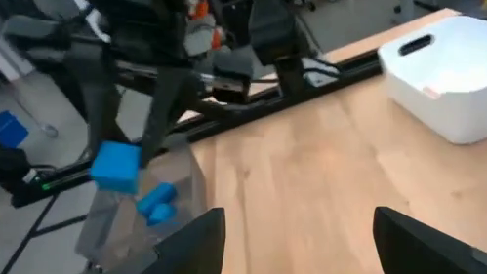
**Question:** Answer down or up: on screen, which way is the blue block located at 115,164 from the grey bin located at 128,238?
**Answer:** Up

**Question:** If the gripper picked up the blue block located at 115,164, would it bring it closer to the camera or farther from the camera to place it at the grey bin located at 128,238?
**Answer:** Farther

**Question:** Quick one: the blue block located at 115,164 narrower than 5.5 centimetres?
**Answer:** Yes

